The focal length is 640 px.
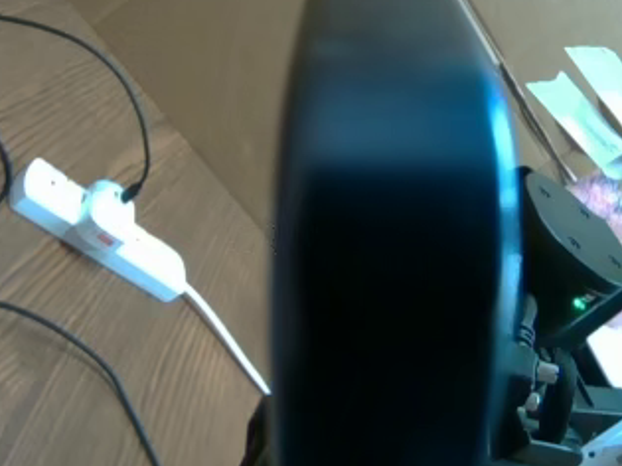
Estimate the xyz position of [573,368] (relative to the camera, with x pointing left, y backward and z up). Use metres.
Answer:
(-0.127, -0.308, -0.065)

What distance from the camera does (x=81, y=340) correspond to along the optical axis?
56.8cm

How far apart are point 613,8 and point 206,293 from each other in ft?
2.156

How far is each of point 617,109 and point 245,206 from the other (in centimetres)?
56.9

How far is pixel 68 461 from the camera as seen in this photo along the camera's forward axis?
1.604ft

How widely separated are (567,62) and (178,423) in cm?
69.9

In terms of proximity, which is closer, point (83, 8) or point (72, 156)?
point (72, 156)

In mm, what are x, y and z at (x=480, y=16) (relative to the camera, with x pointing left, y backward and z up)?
(-233, -871, 295)

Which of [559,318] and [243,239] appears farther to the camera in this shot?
[243,239]

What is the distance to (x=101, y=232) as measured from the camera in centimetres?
60.6

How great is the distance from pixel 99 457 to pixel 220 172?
1.819 feet

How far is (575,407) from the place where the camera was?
30.6 cm

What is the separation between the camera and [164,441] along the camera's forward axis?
58.9 cm

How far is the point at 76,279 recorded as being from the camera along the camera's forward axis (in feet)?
1.991

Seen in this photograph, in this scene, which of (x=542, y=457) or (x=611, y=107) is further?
(x=611, y=107)

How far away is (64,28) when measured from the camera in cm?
84.6

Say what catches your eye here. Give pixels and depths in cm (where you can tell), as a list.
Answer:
- phone (391, 232)
- socket (99, 230): 60.7 cm

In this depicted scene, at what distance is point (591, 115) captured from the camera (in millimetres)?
919
